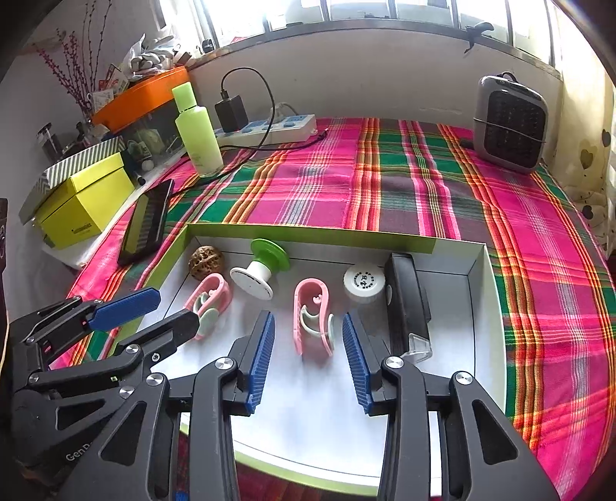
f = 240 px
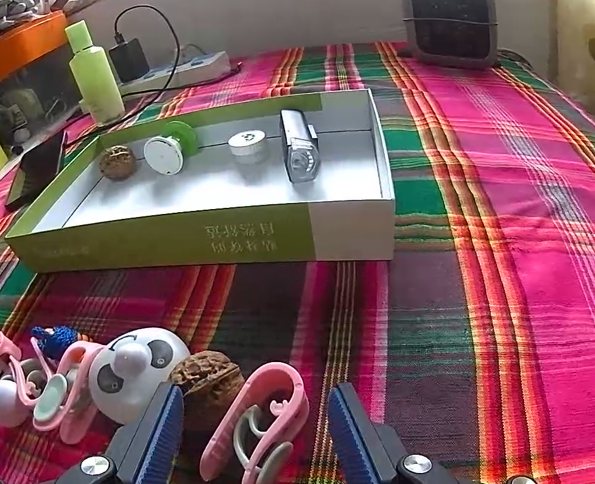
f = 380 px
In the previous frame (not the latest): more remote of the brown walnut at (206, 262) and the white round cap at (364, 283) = The brown walnut.
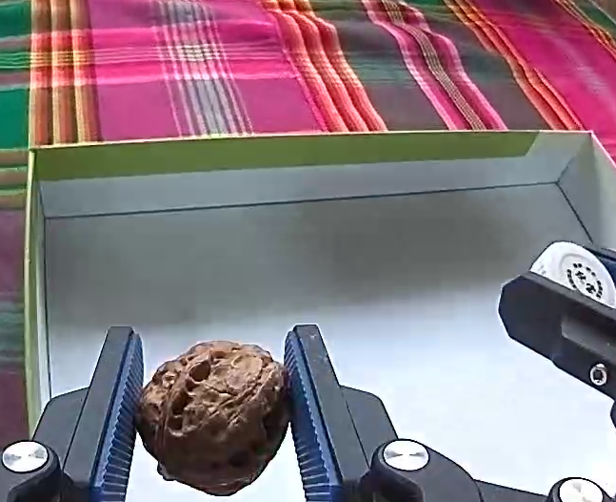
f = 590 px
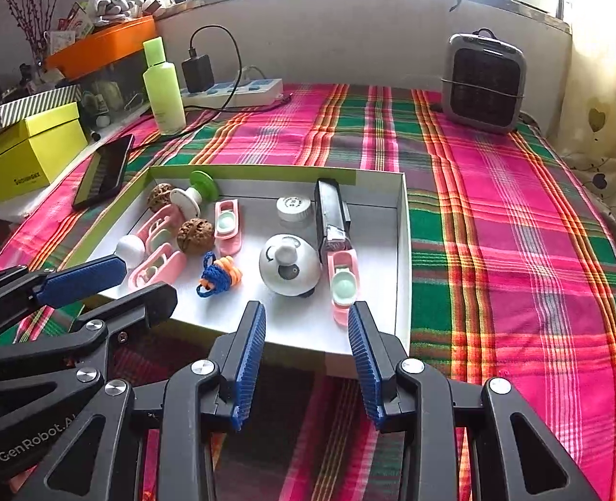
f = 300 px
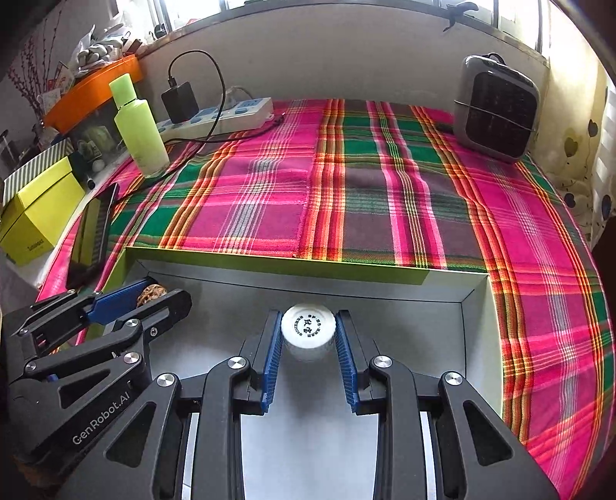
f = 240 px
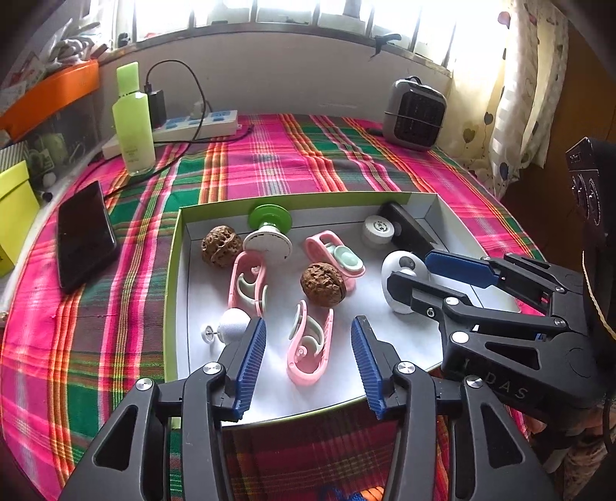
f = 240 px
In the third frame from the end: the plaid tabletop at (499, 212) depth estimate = 22.9 centimeters.
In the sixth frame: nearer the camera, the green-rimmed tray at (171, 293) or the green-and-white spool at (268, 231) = The green-rimmed tray.
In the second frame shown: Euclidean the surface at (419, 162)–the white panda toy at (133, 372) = 21.2 centimeters.
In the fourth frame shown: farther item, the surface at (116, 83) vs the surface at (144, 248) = The surface at (116, 83).
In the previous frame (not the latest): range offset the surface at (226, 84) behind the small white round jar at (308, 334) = 27.9 centimeters.
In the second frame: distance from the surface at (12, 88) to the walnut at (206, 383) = 71.2 centimeters.
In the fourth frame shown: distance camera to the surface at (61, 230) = 26.6 centimeters.
